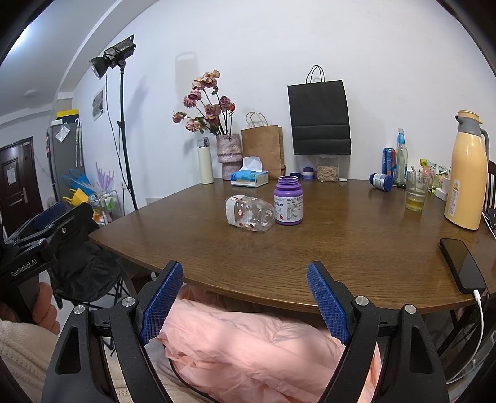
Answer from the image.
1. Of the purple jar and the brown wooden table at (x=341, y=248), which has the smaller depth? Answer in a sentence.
The closer one is the brown wooden table.
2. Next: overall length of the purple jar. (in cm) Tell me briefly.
Best guess, 10.3 centimetres.
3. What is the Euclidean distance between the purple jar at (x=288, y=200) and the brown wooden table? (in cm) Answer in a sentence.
It comes to 14.3 centimetres.
